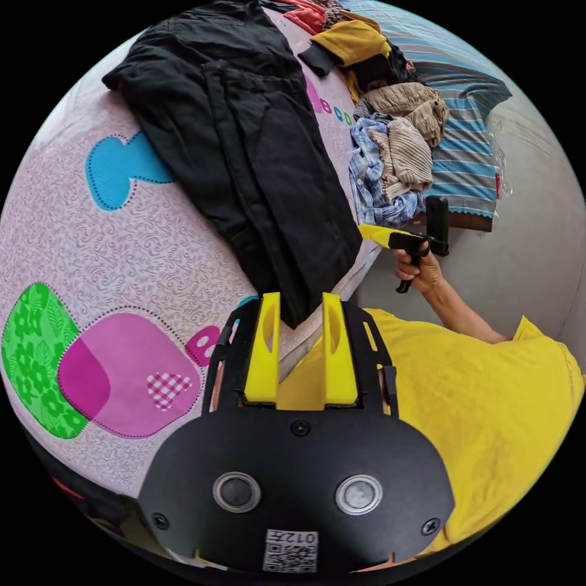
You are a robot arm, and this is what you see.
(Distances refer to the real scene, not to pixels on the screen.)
**Kindly provide the distance between pixel (343,180) and pixel (249,372).**
around 33.7 cm

**Camera distance of pixel (231,215)?**
around 12.4 cm

**Looking at this photo, what's the depth of pixel (242,448)?**
around 4.0 cm

**I need the actual distance from pixel (186,238) to pixel (173,208), not the on-screen one.**
around 2.6 cm

**What is the depth value of pixel (265,363)?**
around 7.4 cm

